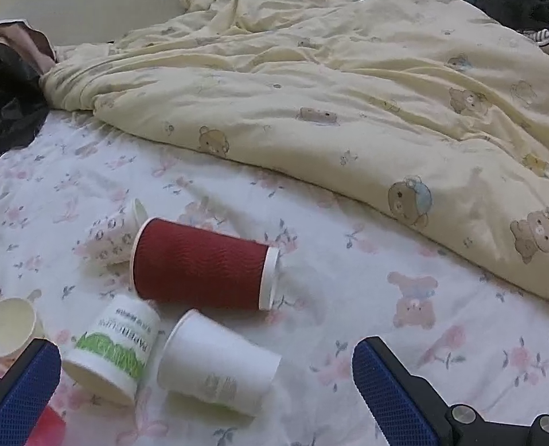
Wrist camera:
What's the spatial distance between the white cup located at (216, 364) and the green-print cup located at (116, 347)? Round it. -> 3 inches
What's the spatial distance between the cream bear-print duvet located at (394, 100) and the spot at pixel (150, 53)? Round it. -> 23 inches
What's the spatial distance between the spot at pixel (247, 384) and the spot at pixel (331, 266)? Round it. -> 6 inches
